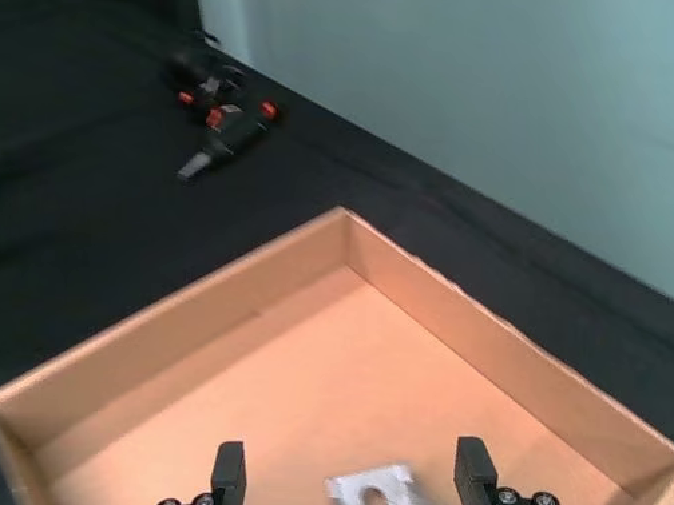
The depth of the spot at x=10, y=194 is fifteen inches.
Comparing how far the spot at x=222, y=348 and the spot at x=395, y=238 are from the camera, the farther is the spot at x=395, y=238.
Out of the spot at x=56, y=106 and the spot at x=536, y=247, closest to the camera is the spot at x=536, y=247.
